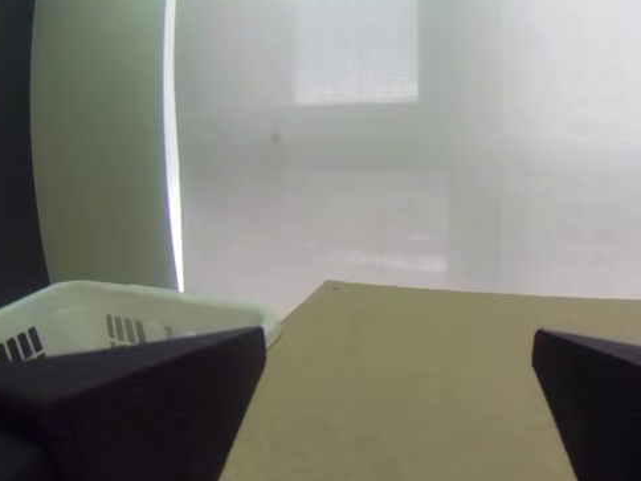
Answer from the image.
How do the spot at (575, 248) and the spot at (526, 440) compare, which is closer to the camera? The spot at (526, 440)
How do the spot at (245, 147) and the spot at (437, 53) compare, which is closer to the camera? The spot at (437, 53)
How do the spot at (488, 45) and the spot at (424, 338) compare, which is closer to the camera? The spot at (424, 338)
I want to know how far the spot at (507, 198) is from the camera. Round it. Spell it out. Sixty-two centimetres
